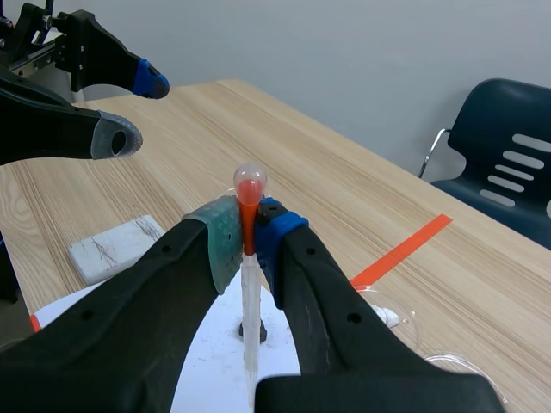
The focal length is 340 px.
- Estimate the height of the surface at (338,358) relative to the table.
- Around 26.4 cm.
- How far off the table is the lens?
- Around 31.9 cm.
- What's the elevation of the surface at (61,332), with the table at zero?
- Around 26.0 cm.
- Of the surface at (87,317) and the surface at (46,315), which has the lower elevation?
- The surface at (46,315).
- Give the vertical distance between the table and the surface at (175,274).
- Around 25.1 cm.
